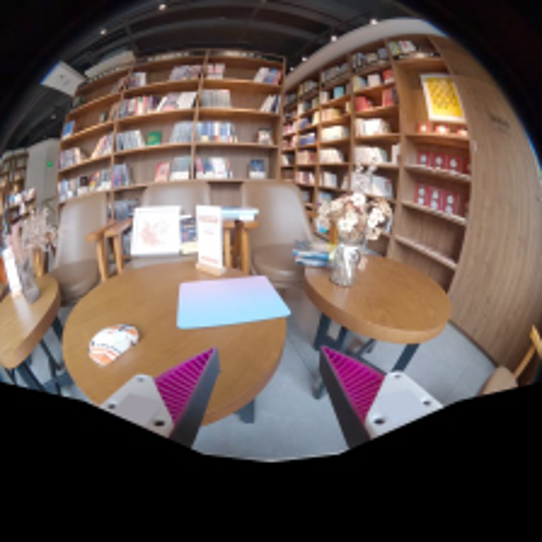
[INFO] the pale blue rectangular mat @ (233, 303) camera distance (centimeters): 50.9
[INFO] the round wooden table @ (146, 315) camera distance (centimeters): 42.7
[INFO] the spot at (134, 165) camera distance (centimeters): 169.7
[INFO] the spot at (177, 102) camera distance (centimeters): 137.0
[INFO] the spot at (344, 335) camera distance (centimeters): 60.6
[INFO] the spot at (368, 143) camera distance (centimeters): 205.8
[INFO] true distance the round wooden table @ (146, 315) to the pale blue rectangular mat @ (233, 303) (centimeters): 21.8
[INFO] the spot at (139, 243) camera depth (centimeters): 98.8
